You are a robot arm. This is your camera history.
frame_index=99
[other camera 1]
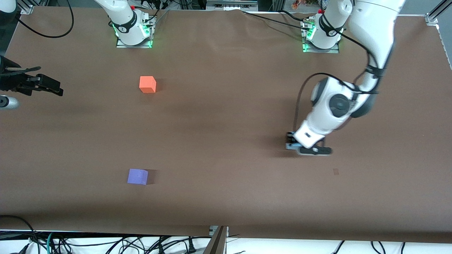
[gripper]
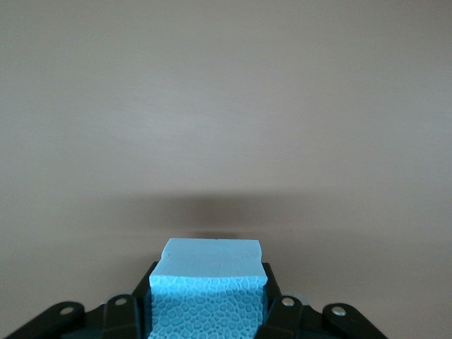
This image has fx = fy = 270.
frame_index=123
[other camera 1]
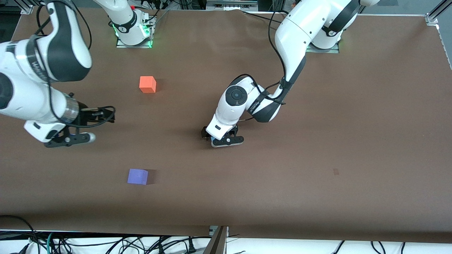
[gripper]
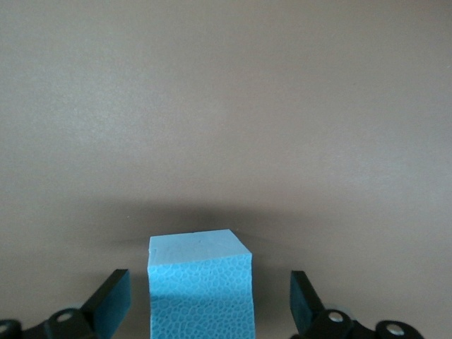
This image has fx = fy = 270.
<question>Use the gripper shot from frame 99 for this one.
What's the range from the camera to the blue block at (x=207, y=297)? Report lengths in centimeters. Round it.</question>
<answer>13 centimetres</answer>
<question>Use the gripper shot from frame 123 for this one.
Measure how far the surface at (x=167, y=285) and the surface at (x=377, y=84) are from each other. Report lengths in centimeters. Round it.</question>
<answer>23 centimetres</answer>
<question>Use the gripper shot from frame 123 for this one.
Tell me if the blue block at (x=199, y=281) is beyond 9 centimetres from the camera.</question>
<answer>yes</answer>
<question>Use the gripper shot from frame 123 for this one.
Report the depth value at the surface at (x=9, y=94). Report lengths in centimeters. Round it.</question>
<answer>17 centimetres</answer>
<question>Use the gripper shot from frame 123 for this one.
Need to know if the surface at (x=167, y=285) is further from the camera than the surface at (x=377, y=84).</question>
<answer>no</answer>
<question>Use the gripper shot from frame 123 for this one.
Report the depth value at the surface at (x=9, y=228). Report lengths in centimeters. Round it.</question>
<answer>17 centimetres</answer>
